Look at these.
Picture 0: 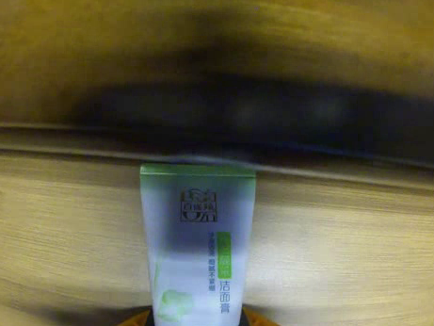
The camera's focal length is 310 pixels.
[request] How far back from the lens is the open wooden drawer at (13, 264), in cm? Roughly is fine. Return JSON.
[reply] {"estimate_cm": 14}
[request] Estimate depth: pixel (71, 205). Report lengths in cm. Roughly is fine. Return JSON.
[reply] {"estimate_cm": 14}
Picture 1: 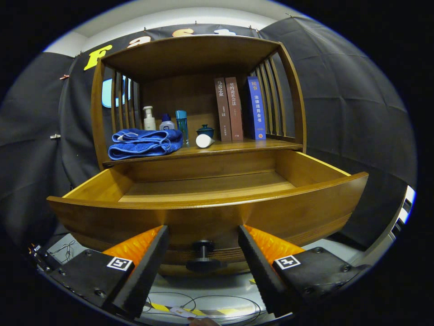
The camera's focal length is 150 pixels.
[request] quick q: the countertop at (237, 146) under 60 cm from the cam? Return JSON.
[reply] {"estimate": true}
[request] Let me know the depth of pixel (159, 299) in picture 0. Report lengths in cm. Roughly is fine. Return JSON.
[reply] {"estimate_cm": 10}
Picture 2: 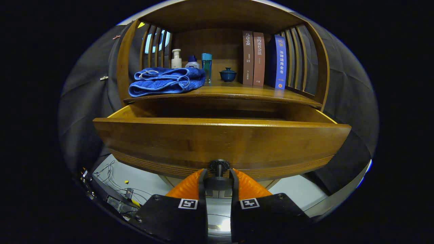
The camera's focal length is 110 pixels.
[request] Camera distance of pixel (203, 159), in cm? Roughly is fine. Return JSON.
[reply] {"estimate_cm": 15}
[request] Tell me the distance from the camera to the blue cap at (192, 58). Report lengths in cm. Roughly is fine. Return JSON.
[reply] {"estimate_cm": 36}
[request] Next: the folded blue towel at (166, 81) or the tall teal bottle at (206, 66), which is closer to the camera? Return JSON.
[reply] {"estimate": "folded blue towel"}
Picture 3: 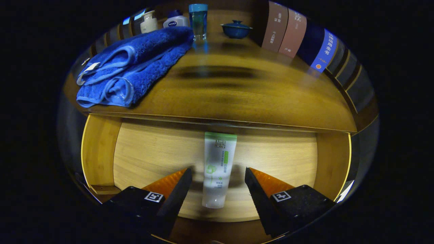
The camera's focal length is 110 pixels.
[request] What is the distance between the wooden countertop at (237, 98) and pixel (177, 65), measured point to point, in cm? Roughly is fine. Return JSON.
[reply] {"estimate_cm": 9}
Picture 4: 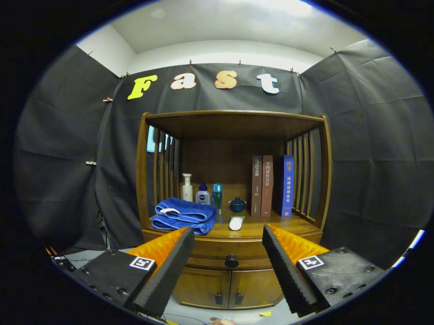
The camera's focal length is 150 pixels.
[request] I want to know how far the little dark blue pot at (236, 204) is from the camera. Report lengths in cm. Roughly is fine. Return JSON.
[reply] {"estimate_cm": 57}
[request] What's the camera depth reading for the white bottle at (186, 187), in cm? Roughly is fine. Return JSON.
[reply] {"estimate_cm": 59}
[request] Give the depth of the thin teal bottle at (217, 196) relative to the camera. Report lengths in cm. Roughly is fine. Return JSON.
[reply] {"estimate_cm": 58}
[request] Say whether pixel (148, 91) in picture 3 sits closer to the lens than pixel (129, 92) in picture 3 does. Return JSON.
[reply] {"estimate": false}
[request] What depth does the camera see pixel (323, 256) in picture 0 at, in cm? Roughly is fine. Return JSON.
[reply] {"estimate_cm": 14}
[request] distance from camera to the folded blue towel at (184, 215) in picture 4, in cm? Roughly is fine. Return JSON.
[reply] {"estimate_cm": 40}
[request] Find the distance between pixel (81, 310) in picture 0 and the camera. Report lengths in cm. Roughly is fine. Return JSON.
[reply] {"estimate_cm": 14}
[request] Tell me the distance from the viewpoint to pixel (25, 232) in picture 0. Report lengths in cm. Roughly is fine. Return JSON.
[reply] {"estimate_cm": 14}
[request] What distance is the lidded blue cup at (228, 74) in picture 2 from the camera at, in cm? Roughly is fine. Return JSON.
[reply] {"estimate_cm": 38}
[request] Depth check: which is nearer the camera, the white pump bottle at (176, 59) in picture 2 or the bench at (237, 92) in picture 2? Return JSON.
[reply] {"estimate": "bench"}
